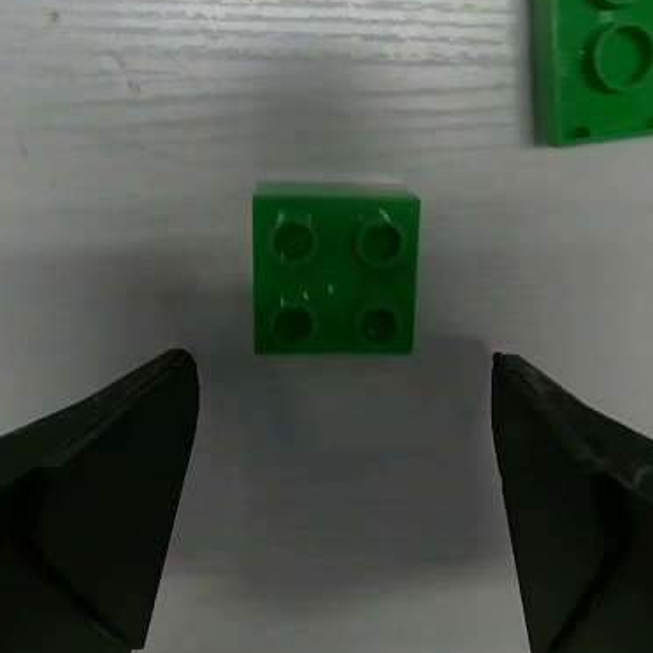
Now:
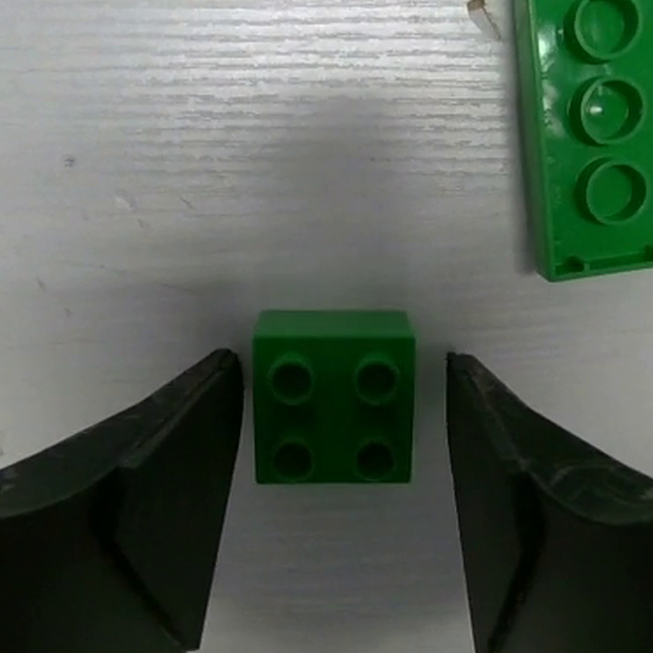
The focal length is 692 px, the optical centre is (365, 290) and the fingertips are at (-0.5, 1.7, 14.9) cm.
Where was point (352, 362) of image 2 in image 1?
[355, 224]
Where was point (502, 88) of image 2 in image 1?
out of view
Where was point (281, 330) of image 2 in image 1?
[282, 193]
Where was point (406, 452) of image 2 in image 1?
[409, 317]
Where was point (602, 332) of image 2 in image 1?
[606, 206]
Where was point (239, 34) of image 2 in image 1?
out of view
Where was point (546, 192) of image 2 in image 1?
[555, 56]
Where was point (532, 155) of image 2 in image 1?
[541, 17]
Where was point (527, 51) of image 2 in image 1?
out of view
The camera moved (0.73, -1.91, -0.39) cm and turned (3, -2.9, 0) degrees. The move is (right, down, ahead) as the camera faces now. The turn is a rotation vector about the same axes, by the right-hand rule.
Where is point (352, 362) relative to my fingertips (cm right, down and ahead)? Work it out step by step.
In image 1: (355, 224)
Lens distortion: small
Corrected for the turn = (355, 224) rotated by (-3, 2.9, 0) degrees = (390, 260)
Disparity in y = 260 - 362 = -102 px
Pixels from centre = 260 - 290 = -30 px
Depth = (focal length * move down - pixels from centre * move ahead) / disparity = (692 * (-1.91) - (-30) * (-0.39)) / (-102) = (-1321.72 - 11.7) / (-102) = -1333.42 / (-102) = 13.1 cm
Right of the camera = (x - centre x) * depth / focal length = (352 - 365) * 13.1 / 692 = -0.2 cm
Down from the camera = (y - centre y) * depth / focal length = (362 - 290) * 13.1 / 692 = 1.4 cm
From the fingertips = (right, down, depth) - fingertips = (-0.2, 1.4, 13.1) - (-0.5, 1.7, 14.9) = (0.3, -0.3, -1.8) cm
If I closed now, would that point be between the fingertips? maybe
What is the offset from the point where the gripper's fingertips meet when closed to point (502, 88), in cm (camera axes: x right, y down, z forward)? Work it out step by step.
In image 1: out of view, so can't triangulate
Depth by eye: about 14.1 cm
Right of the camera = (x - centre x) * depth / focal length = (502 - 365) * 14.1 / 692 = 2.8 cm
Down from the camera = (y - centre y) * depth / focal length = (88 - 290) * 14.1 / 692 = -4.1 cm
From the fingertips = (right, down, depth) - fingertips = (2.8, -4.1, 14.1) - (-0.5, 1.7, 14.9) = (3.3, -5.8, -0.8) cm
If I closed now, would that point be between the fingertips? no
